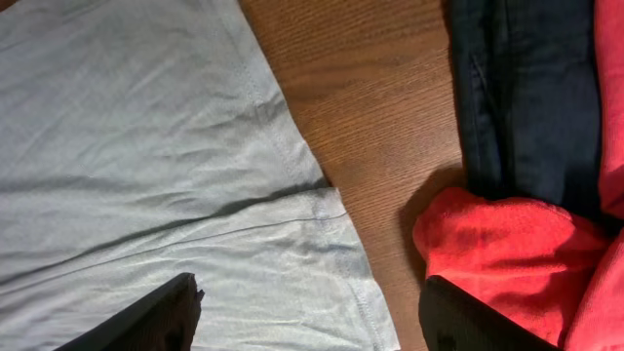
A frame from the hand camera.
From the hand camera, give the cloth seen at x=525, y=79's vertical offset from the gripper centerline. (in m) Round it.
Answer: up: 0.05
how much left or right till im lined up with the cloth seen at x=525, y=79
(in m) Round it.
Answer: right: 0.11
how far do the fingers have to go forward to get to the cloth seen at x=525, y=79
(in m) Round it. Number only.
Answer: 0.10
